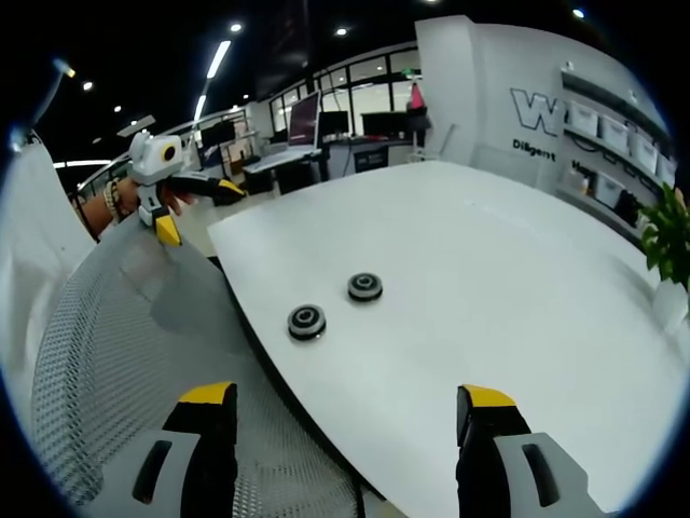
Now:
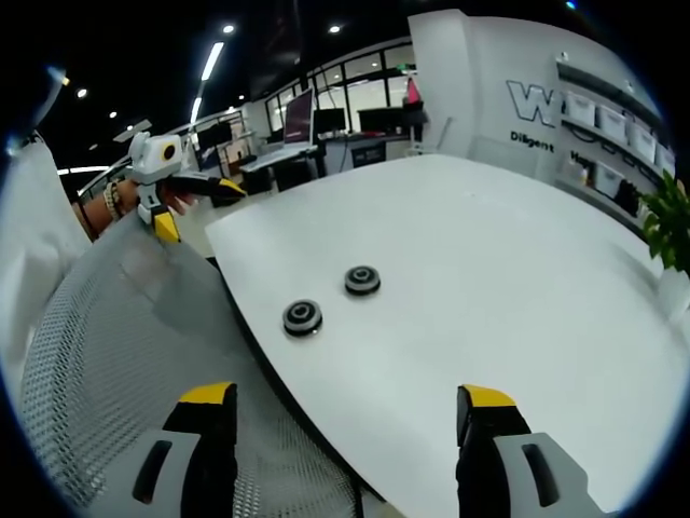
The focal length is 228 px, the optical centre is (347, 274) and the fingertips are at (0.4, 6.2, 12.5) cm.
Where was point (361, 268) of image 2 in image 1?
[364, 275]
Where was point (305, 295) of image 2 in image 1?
[309, 300]
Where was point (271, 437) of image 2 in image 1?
[272, 437]
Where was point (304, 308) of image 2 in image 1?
[308, 312]
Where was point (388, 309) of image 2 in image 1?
[391, 314]
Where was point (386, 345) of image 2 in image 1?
[388, 350]
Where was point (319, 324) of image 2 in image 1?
[322, 329]
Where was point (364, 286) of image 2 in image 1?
[367, 293]
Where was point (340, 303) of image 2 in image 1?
[343, 309]
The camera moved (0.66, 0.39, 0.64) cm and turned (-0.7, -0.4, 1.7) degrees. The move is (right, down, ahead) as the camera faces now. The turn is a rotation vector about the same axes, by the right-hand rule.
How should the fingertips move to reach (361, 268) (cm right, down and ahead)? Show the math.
Same point in image 1: (364, 275)
Lens distortion: small
Without the rotation = (364, 275) rotated by (0.7, 0.4, -1.7) degrees = (366, 272)
Shift in x = 366 - 361 = 5 px, too small to triangulate
Depth by eye ≈ 28.3 cm
Right of the camera = (x - centre x) * depth / focal length = (361 - 347) * 28.3 / 228 = 1.7 cm
Down from the camera = (y - centre y) * depth / focal length = (268 - 274) * 28.3 / 228 = -0.7 cm
From the fingertips = (right, down, depth) - fingertips = (1.7, -0.7, 28.3) - (0.4, 6.2, 12.5) = (1.3, -6.9, 15.8) cm
Between the fingers? no
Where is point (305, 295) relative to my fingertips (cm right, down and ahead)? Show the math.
Same point in image 1: (309, 300)
Lens distortion: small
Without the rotation = (309, 300) rotated by (0.7, 0.4, -1.7) degrees = (311, 298)
Shift in x = 311 - 305 = 6 px, too small to triangulate
Depth by eye ≈ 28.4 cm
Right of the camera = (x - centre x) * depth / focal length = (305 - 347) * 28.4 / 228 = -5.2 cm
Down from the camera = (y - centre y) * depth / focal length = (295 - 274) * 28.4 / 228 = 2.6 cm
From the fingertips = (right, down, depth) - fingertips = (-5.2, 2.6, 28.4) - (0.4, 6.2, 12.5) = (-5.6, -3.6, 15.9) cm
Between the fingers? no
